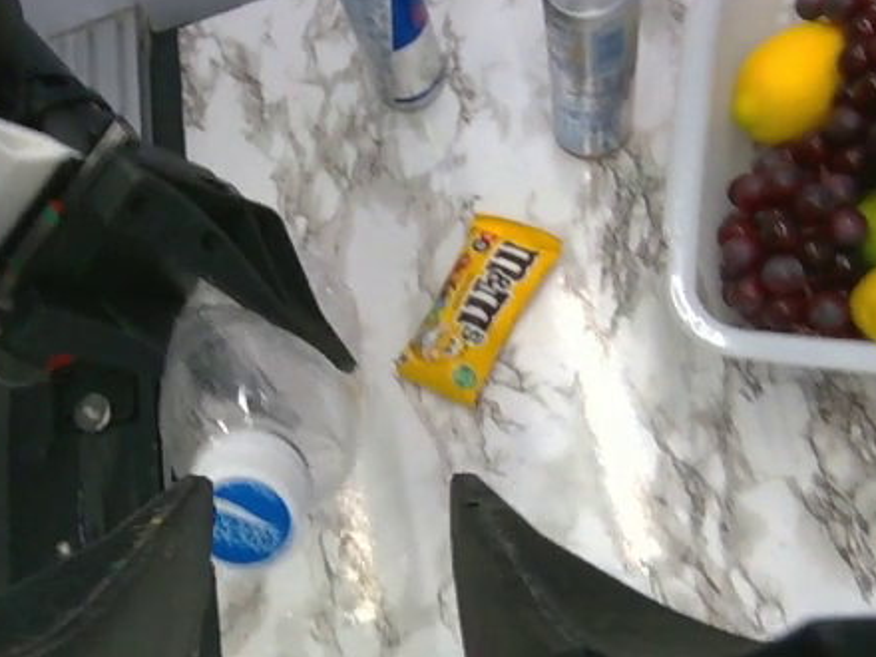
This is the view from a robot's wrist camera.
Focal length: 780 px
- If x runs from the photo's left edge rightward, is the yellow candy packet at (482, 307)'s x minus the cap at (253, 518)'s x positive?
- Yes.
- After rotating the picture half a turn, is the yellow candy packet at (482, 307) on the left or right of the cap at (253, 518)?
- Left.
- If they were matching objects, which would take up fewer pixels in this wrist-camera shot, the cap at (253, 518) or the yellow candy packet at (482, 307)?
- The yellow candy packet.
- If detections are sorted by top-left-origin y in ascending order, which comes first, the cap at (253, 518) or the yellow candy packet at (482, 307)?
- The yellow candy packet.
